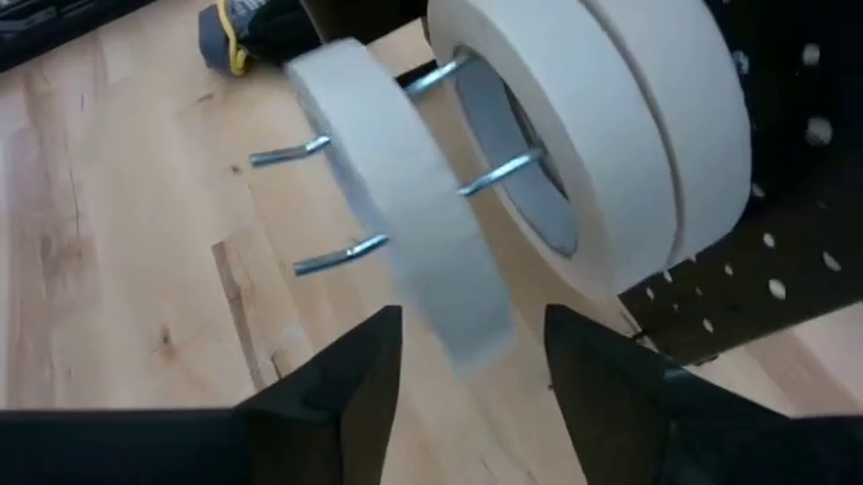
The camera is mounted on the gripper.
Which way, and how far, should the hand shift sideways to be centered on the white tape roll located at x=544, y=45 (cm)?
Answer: right 1.3 centimeters
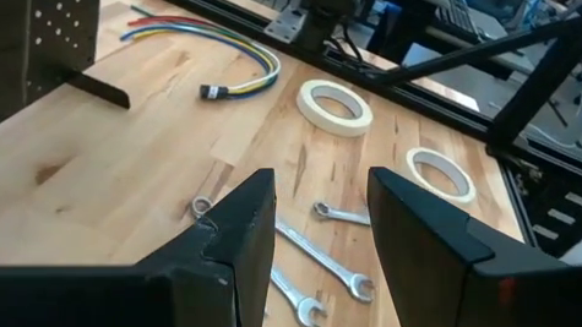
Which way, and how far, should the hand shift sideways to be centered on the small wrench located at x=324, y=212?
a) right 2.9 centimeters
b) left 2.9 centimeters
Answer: a
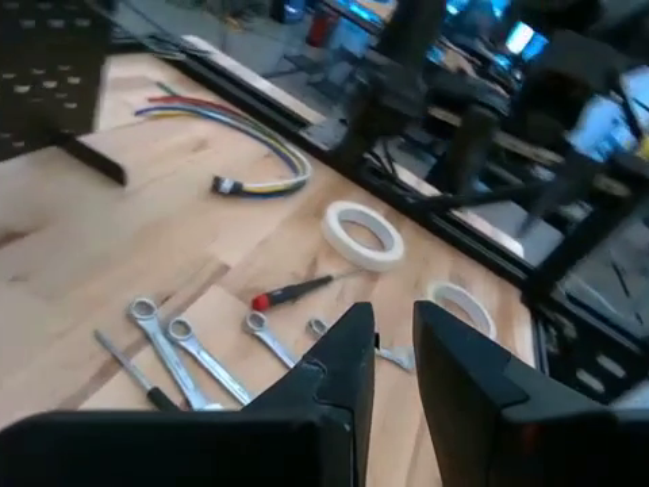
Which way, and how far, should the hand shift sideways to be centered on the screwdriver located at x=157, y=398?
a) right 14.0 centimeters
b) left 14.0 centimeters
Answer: b
